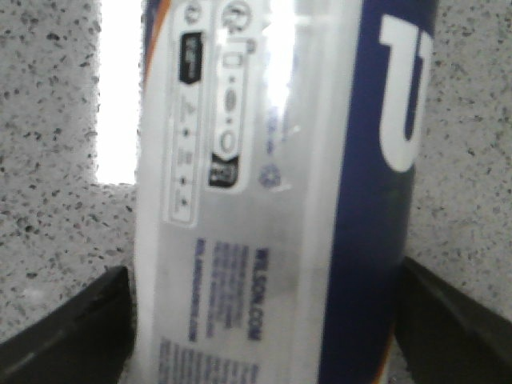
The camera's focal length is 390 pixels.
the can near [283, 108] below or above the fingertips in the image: Above.
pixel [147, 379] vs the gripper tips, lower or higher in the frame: Lower.
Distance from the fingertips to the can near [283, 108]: 6.4 centimetres.
